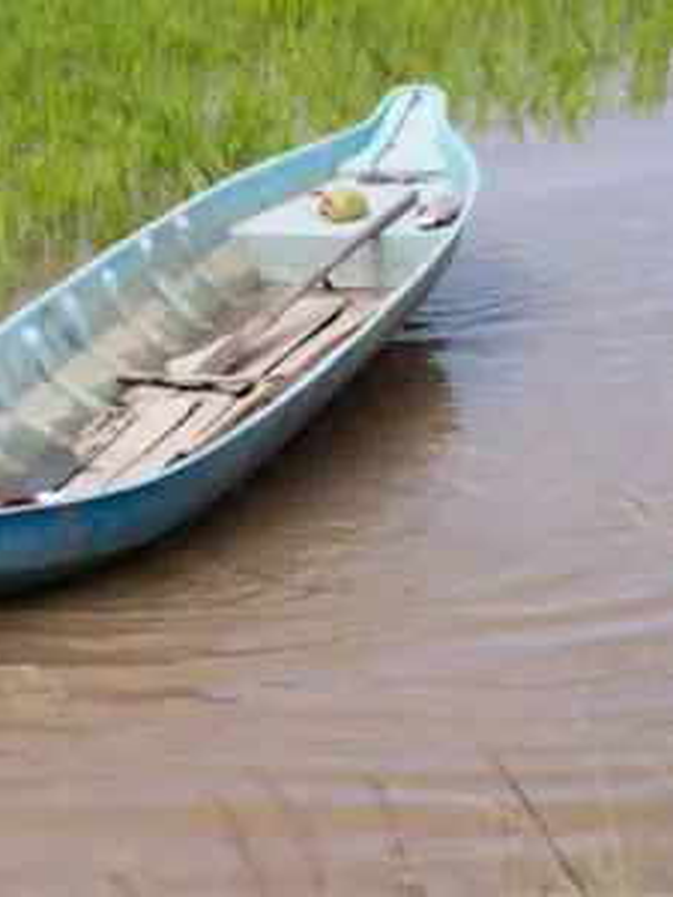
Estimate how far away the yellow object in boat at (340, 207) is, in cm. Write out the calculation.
Edges: (317, 205), (368, 205)
Actual span ≈ 14.2 cm
Apparent span = 368 − 317 = 51 px
Focal length ≈ 4230 px
Distance from the camera = focal length × actual span ÷ apparent span = 4230 × 14.2 ÷ 51 = 1177.8 cm
